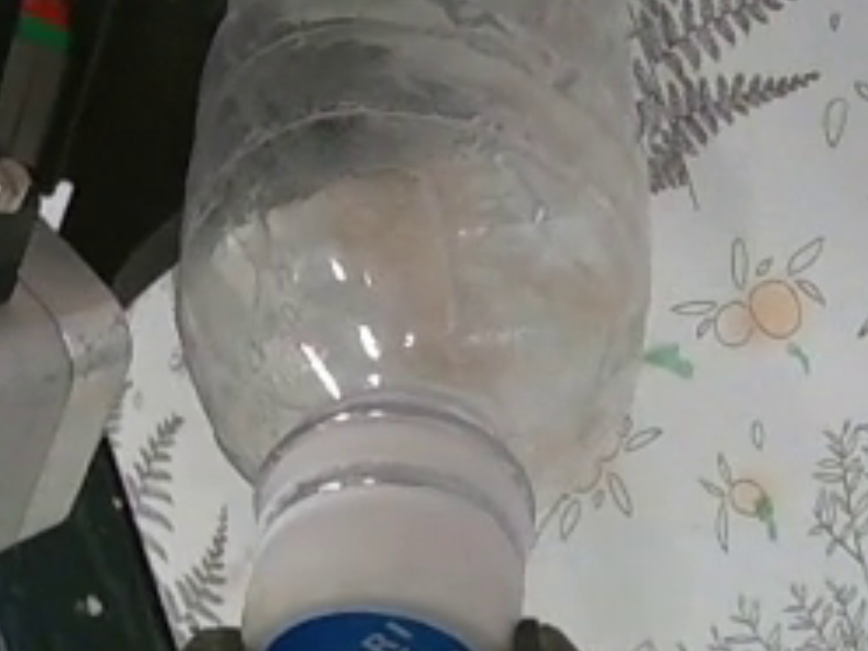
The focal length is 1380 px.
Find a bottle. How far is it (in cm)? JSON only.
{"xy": [414, 271], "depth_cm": 16.3}
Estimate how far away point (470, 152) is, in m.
0.172
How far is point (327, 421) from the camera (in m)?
0.150
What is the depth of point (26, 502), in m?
0.167
